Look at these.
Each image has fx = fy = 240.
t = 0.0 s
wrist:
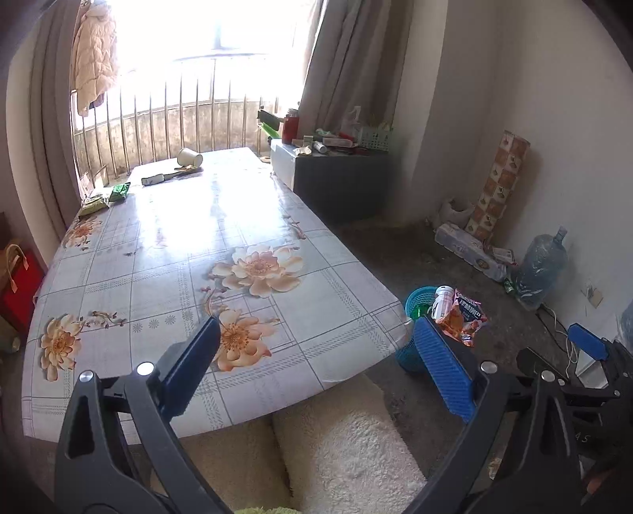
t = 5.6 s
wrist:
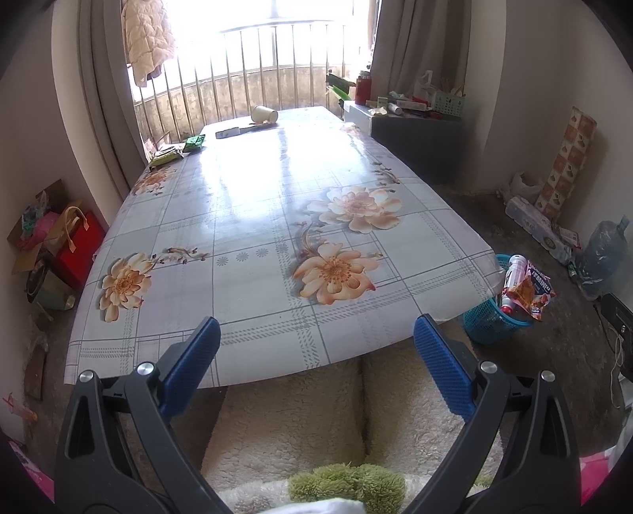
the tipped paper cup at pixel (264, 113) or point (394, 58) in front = The tipped paper cup at pixel (264, 113)
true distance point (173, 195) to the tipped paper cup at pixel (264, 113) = 22 inches
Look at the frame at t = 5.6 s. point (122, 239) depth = 12 inches
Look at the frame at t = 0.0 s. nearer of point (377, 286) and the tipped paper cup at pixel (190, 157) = Point (377, 286)
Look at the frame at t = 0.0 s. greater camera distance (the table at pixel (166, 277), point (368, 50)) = Point (368, 50)
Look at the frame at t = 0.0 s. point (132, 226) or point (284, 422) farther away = Point (132, 226)
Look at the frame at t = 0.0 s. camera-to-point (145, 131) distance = 63 inches
